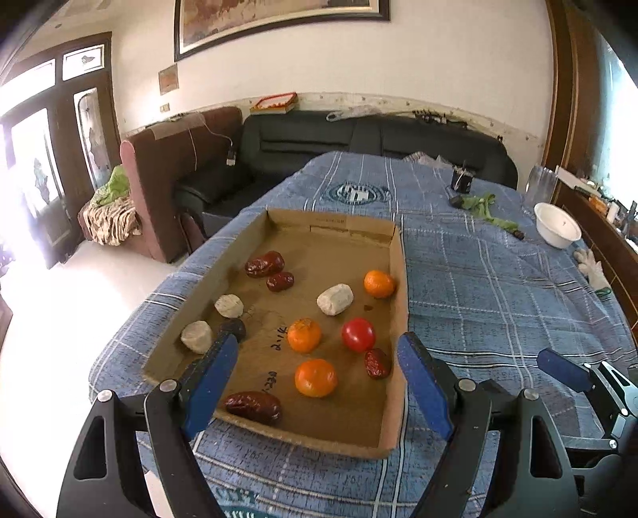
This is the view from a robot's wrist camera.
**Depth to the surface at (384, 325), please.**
24.0 cm

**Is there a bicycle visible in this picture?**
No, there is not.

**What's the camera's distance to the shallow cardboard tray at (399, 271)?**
27.0 cm

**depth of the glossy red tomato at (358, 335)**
20.5 cm

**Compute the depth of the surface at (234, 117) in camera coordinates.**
151.4 cm

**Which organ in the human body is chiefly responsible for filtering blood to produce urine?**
The kidney filters blood to produce urine.

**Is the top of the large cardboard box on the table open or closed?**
The top of the cardboard box is open.

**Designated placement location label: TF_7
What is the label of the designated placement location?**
The designated placement location is labelled TF_7.

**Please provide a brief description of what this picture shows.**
A shallow cardboard box holding various produce-like items rests on a cloth-covered table in a living room, with robotic grippers in the foreground.

